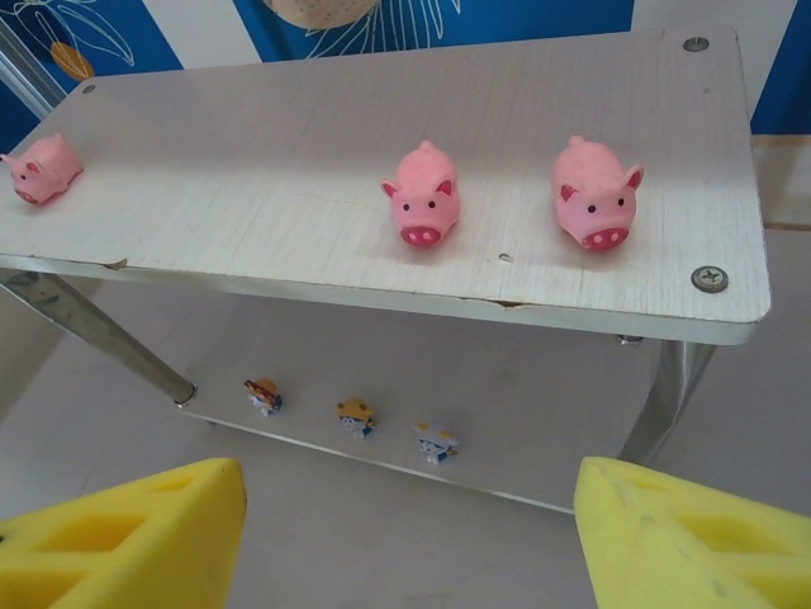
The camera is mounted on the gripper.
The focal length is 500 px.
**Tell me where the pink pig toy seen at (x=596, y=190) is, measured from the fingertips: x, y, z in centimeters, camera axes x right, y down, z forward.**
7.3, -7.7, 9.7

**from the fingertips to the small figurine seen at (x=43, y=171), what's the x, y, z offset in centimeters? axes are x right, y down, z forward.**
-23.7, -12.0, 22.9

